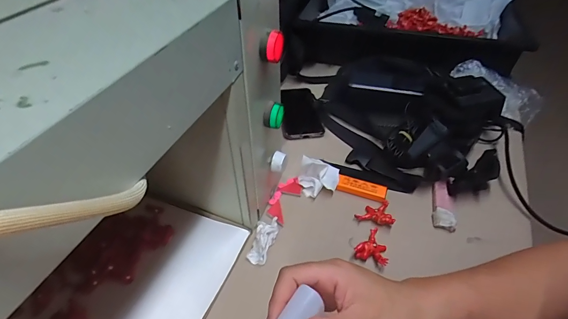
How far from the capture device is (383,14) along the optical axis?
78.8 centimetres

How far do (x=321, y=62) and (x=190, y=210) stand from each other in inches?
17.07

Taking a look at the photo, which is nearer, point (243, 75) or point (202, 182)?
point (243, 75)

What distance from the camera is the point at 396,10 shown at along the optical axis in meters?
0.858

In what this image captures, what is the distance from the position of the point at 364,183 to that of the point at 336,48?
315 mm

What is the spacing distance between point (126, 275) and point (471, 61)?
2.091ft

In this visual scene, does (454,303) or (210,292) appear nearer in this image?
(454,303)

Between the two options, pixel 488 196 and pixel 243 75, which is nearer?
pixel 243 75

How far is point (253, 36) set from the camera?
11.23 inches

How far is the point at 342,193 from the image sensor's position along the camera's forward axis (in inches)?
18.02

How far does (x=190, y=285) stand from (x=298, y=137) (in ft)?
0.913

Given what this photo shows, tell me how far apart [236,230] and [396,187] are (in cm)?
22.9

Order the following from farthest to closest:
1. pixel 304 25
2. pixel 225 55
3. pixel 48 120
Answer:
1. pixel 304 25
2. pixel 225 55
3. pixel 48 120

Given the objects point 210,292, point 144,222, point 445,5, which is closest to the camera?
point 210,292

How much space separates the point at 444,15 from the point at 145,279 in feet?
2.843

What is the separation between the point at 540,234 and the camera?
41.8cm

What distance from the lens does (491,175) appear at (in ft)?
1.446

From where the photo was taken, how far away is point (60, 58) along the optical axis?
0.168 metres

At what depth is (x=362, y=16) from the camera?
813 millimetres

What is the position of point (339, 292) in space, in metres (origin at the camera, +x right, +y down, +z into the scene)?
(0.043, 0.103, 0.254)

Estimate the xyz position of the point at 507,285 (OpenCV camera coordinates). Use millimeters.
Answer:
(200, 113, 295)

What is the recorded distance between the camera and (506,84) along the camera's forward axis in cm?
59.9

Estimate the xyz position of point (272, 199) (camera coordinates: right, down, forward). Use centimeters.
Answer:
(-1.6, 5.5, 44.9)
